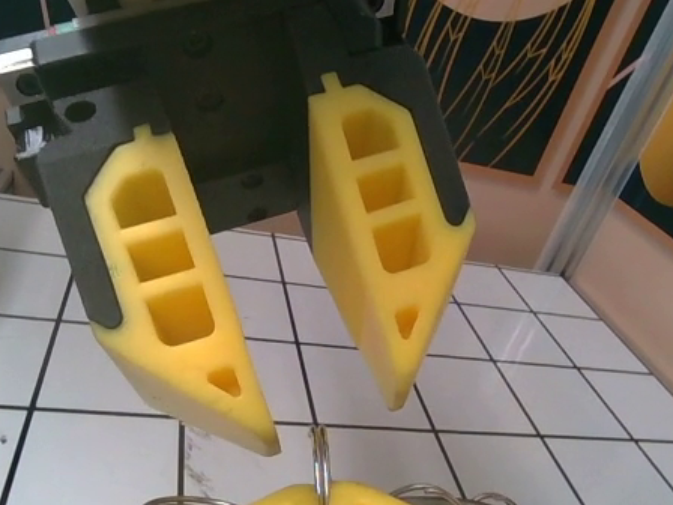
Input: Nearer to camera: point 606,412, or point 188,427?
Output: point 188,427
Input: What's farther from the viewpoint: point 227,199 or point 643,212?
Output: point 643,212
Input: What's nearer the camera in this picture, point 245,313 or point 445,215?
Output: point 445,215
